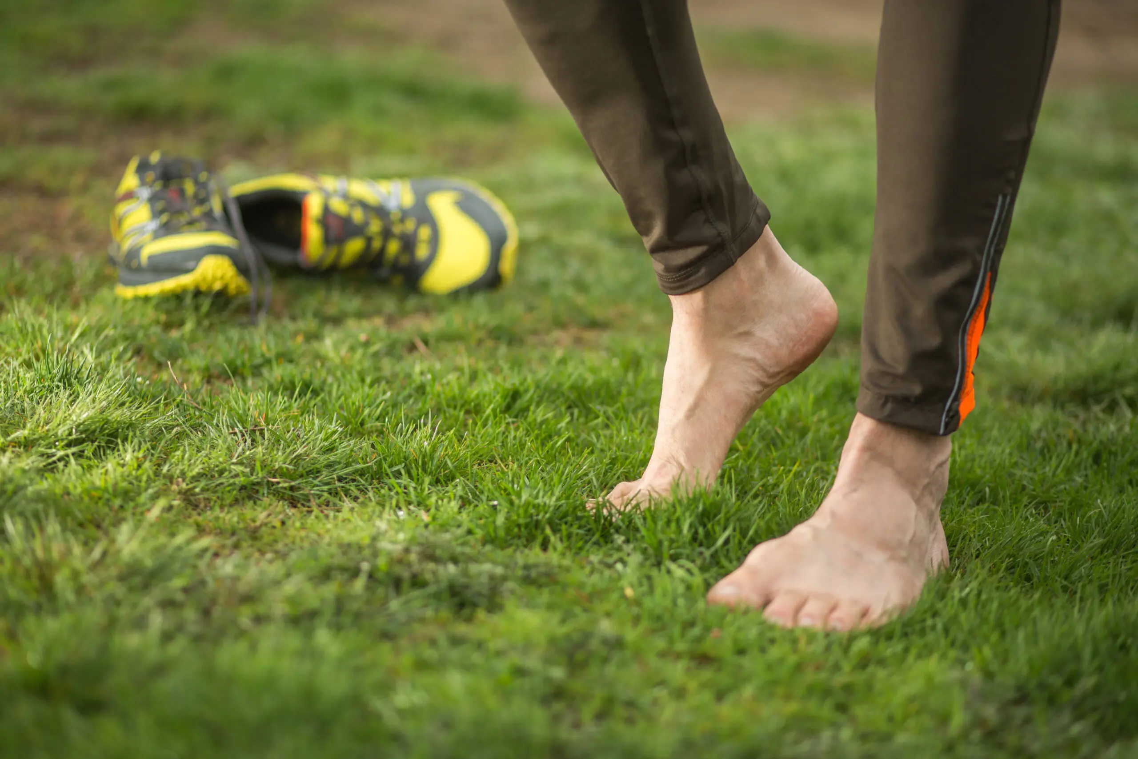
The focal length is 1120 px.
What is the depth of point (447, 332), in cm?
102.8
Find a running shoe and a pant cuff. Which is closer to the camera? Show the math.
Running shoe: at (384, 229), depth ≈ 113.5 cm
Pant cuff: at (716, 257), depth ≈ 72.2 cm
Comparison: 72.2 < 113.5
Closer to the camera: pant cuff
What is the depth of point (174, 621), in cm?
59.0
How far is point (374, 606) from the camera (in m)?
0.617
